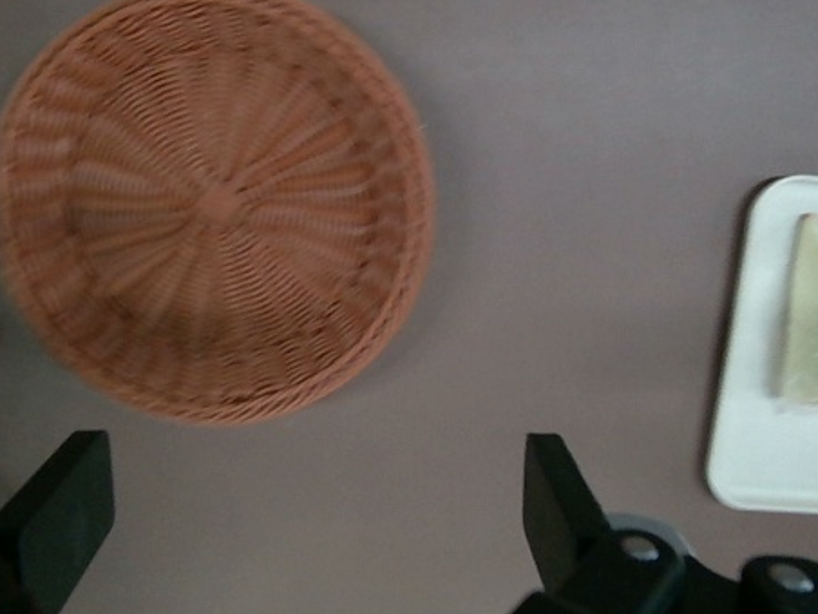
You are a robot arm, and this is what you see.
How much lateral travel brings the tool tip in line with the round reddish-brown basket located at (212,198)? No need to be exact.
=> Probably 10 centimetres left.
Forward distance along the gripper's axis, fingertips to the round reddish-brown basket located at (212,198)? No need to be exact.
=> 34 centimetres forward.
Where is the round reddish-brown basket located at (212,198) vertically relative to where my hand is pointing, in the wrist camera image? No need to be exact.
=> Go 1 centimetre up.
